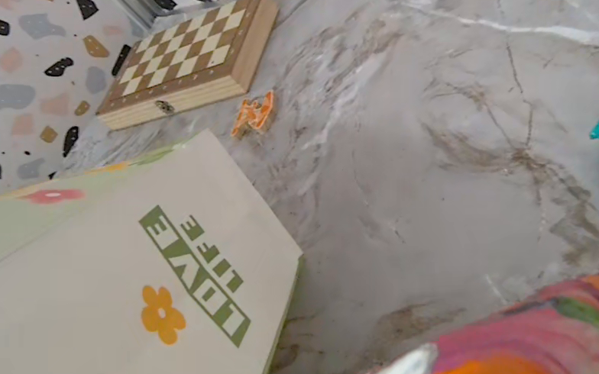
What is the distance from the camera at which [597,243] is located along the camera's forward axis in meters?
0.256

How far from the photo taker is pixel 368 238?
0.354 meters

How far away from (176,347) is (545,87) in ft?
0.897

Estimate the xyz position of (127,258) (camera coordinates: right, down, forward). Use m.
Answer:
(-0.070, 0.029, 0.223)

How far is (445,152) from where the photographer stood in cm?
35.3

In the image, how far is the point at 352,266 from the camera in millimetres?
350

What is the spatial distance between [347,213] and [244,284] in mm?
119

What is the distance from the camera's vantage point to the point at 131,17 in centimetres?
87.8

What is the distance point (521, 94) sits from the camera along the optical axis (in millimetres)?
339

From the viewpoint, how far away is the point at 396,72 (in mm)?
431

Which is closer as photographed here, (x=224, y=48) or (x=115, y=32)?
(x=224, y=48)

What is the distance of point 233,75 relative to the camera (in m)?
0.544

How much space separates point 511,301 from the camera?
0.883 ft

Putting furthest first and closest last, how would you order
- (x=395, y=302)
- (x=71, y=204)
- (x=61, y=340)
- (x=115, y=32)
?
(x=115, y=32)
(x=395, y=302)
(x=71, y=204)
(x=61, y=340)

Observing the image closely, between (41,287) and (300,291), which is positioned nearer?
(41,287)

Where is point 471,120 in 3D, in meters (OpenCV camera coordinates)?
(0.123, -0.043, 0.354)

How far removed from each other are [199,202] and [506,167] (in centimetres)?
18.9

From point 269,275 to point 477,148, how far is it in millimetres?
160

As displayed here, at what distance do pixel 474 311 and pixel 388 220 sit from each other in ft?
0.305

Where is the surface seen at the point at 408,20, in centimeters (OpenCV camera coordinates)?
(10.0, -13.9, 45.9)

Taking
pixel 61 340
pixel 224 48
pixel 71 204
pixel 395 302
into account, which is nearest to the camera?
pixel 61 340

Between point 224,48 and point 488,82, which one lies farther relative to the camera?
point 224,48

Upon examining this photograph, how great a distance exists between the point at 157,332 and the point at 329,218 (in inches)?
7.68
